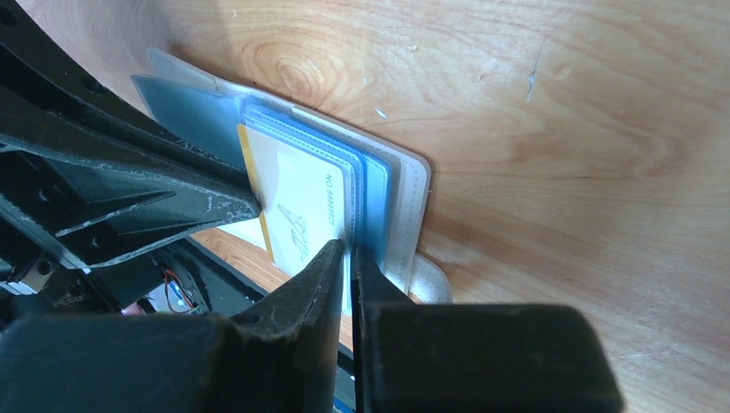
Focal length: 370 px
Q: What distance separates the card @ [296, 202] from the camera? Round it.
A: about 15 cm
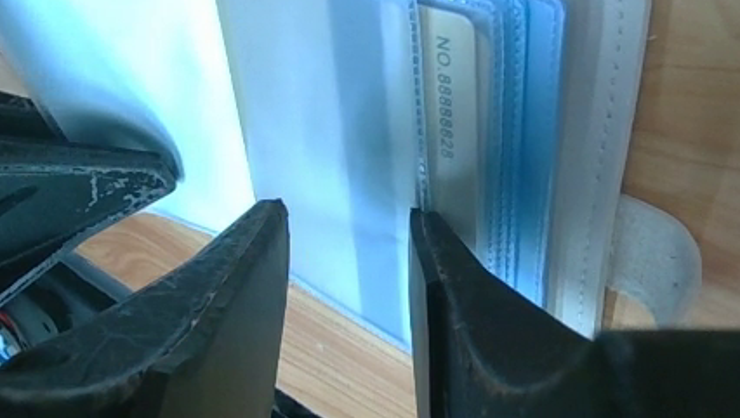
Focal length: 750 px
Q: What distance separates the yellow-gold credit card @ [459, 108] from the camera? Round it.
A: about 14 cm
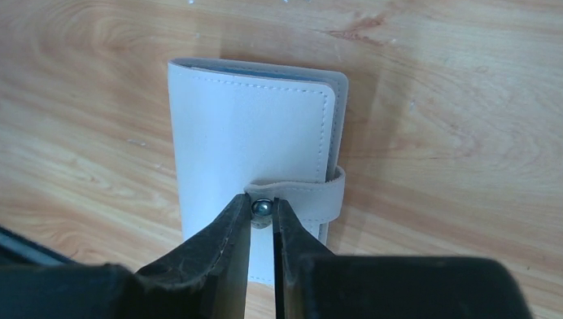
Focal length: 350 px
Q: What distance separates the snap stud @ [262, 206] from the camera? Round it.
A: about 14 cm
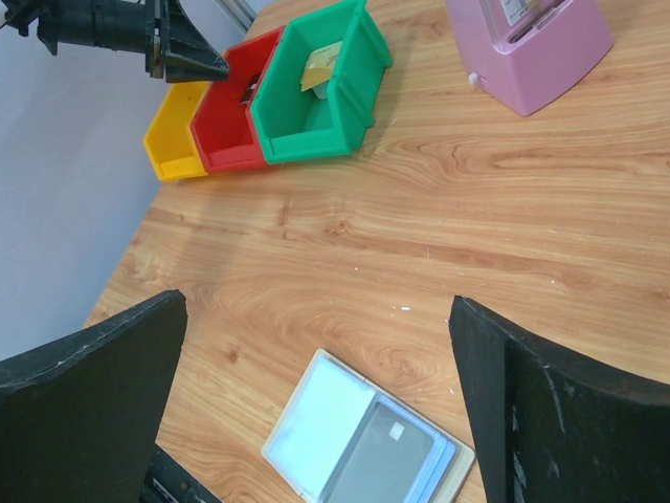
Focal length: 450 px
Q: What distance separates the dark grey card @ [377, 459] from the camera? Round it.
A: about 32 cm
